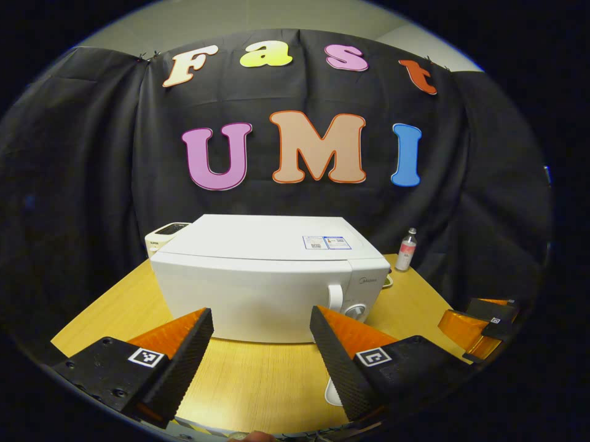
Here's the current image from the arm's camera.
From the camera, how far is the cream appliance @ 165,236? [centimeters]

52.9cm

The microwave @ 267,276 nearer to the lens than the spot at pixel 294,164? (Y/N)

Y

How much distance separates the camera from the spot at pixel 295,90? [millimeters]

599mm

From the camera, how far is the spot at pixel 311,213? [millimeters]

741mm

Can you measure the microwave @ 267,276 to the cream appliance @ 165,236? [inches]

18.2in

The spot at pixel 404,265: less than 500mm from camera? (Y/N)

N

